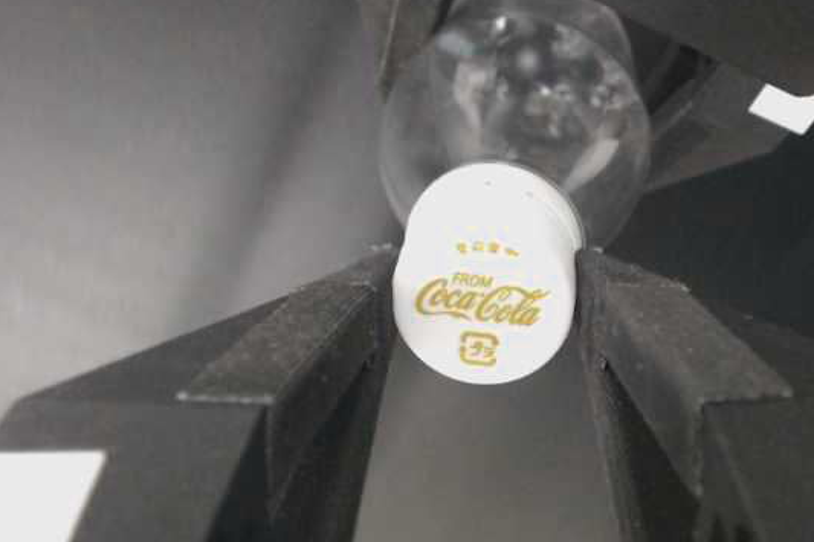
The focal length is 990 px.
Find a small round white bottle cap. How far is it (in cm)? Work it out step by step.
Location: (484, 295)
Opposite edges: (473, 381), (499, 162)
Span in pixels = sqrt((499 - 473)^2 + (381 - 162)^2) = 221 px
Real span: about 3.7 cm
Depth = focal length * real span / span in pixels = 990 * 3.7 / 221 = 16.6 cm
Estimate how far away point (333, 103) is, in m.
0.350
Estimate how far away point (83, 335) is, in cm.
39.4
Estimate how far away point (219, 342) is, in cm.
10.6
